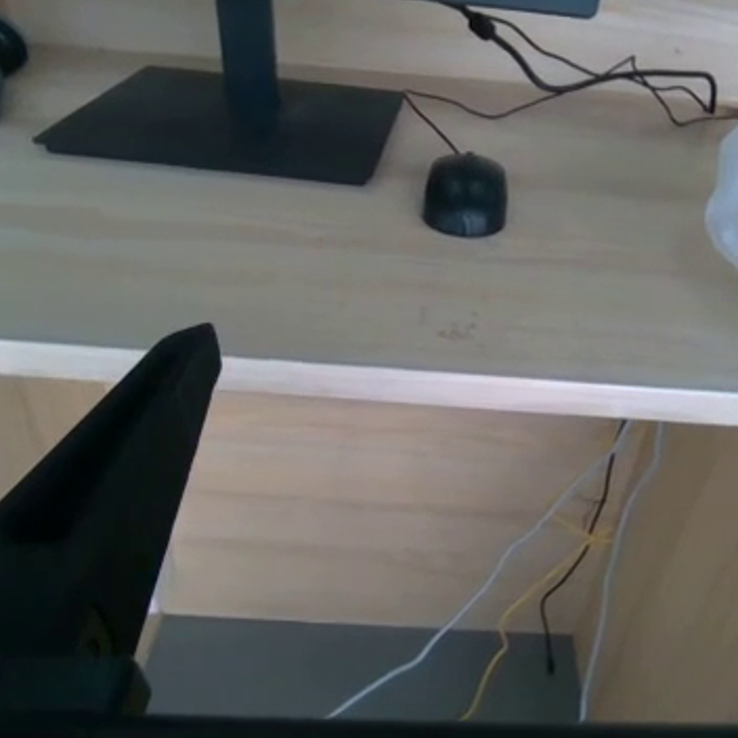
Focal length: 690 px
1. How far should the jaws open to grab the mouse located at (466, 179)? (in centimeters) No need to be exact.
About 5 cm across.
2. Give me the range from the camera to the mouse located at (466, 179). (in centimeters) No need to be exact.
Its depth is about 43 cm.
